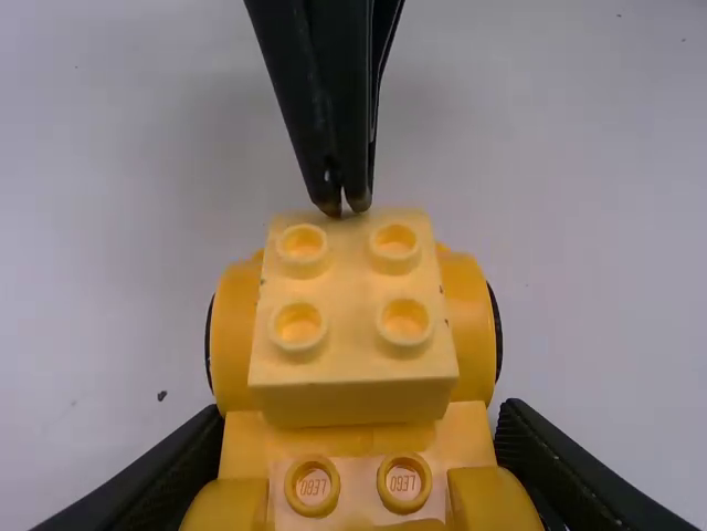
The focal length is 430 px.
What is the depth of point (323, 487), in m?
0.074
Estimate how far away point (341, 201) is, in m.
0.081
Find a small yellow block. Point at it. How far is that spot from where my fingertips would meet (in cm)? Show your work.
Where the fingertips would meet: pixel (365, 426), depth ~ 9.5 cm
Small yellow block: pixel (355, 347), depth ~ 6.9 cm
Ahead = object depth - fingertip depth = 6.9 - 9.5 = -2.6 cm
Right of the fingertips ~ -0.2 cm
Down from the fingertips ~ -2.2 cm
Distance = sqrt(ahead**2 + right**2 + down**2) = sqrt((-2.6)**2 + (-0.2)**2 + (-2.2)**2) = 3.4 cm
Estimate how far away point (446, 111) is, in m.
0.168
